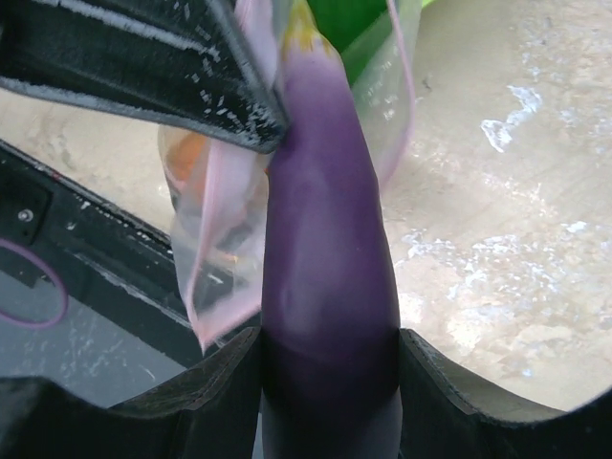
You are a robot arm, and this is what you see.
true distance the spot at pixel column 446, row 253 to the purple eggplant @ column 328, row 239 ... 11.3 inches.
the purple eggplant @ column 328, row 239 camera depth ... 5.3 inches.
d(the spot at pixel column 488, row 92, the spot at pixel column 149, row 328) ... 16.7 inches.
